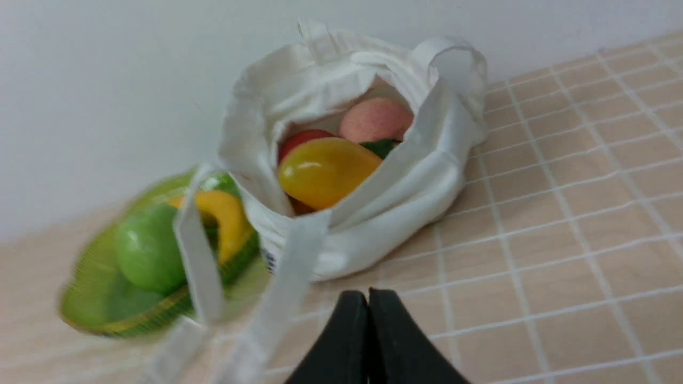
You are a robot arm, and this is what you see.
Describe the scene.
A white cloth bag holding colorful fruit-like items sits on a tan surface with a pale grid pattern. To its left is a green round container with a green item and a yellow item in it. A plain, pale wall is behind them, and dark gripper tips show at the bottom.
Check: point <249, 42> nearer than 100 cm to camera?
Yes
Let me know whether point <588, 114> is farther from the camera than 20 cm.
Yes
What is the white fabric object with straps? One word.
Bag
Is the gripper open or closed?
Closed, or nearly so
